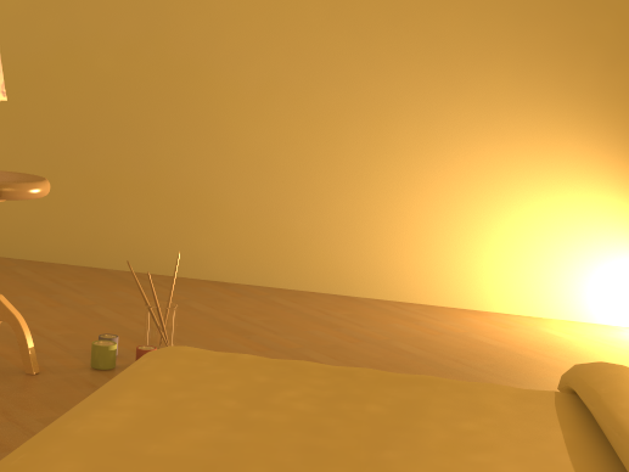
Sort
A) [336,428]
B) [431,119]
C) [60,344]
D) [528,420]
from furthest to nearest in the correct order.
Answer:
[431,119], [60,344], [528,420], [336,428]

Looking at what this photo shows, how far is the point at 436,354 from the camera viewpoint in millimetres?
3738

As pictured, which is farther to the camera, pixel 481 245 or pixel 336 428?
pixel 481 245

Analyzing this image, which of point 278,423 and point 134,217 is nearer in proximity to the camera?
point 278,423

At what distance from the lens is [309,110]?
4.61 metres

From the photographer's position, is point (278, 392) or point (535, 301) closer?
point (278, 392)

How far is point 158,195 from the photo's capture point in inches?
187

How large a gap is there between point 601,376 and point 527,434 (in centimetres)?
20

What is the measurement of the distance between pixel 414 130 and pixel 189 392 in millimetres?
3092

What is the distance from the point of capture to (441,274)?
4598mm

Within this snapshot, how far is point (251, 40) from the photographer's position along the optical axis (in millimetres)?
4610

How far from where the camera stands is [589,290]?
4503 millimetres

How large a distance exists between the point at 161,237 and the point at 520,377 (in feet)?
6.25

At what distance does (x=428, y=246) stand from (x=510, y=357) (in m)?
0.91

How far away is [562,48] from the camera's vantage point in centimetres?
440

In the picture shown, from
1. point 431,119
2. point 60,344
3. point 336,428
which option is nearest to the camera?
point 336,428

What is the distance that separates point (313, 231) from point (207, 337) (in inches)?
42.4

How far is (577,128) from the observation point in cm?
443

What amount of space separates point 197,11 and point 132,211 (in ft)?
2.99

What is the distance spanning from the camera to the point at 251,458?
133cm

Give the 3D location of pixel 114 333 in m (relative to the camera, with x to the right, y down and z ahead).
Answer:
(-0.67, 0.33, 3.67)

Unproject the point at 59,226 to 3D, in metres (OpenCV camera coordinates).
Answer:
(-1.13, -0.04, 4.85)

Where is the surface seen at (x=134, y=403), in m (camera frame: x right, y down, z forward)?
(-0.25, 0.23, 1.51)
